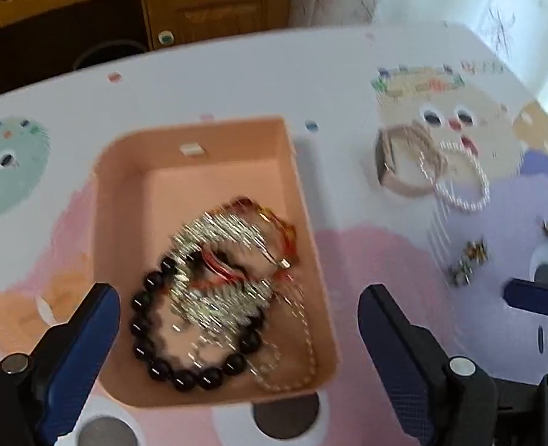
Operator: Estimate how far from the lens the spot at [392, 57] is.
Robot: The depth of the spot at [392, 57] is 14.8 in.
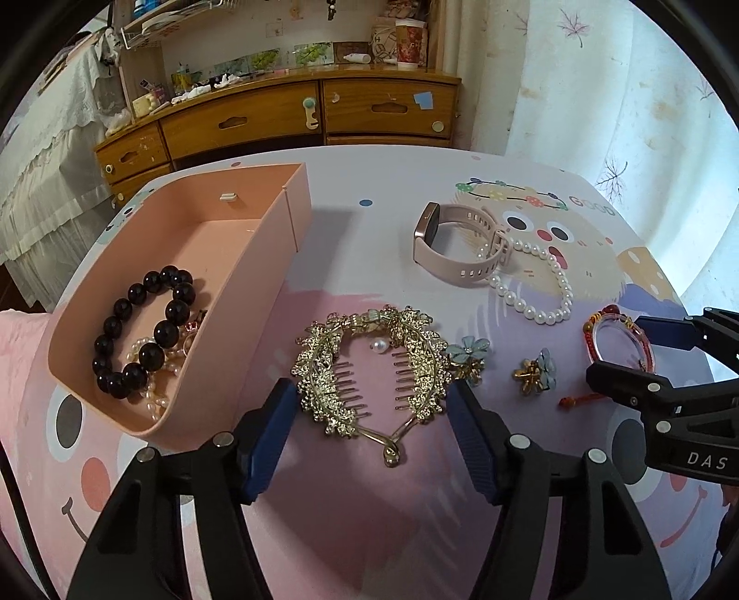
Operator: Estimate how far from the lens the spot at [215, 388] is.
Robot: The depth of the spot at [215, 388] is 3.9 in.
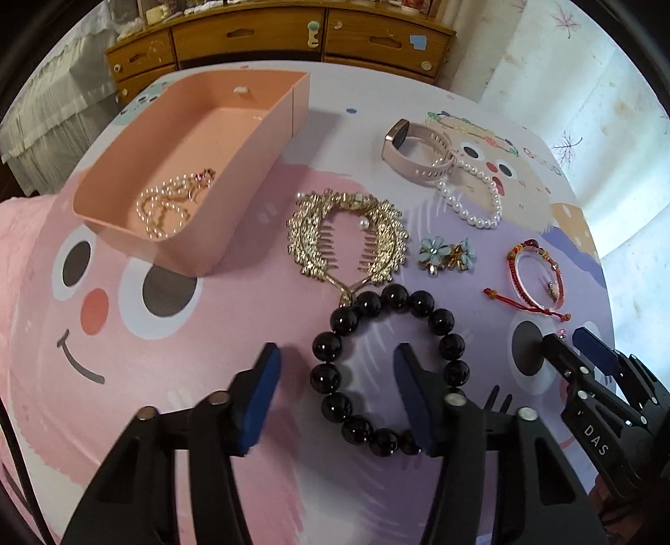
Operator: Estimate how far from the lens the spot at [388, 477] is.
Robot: The depth of the spot at [388, 477] is 4.2 in.
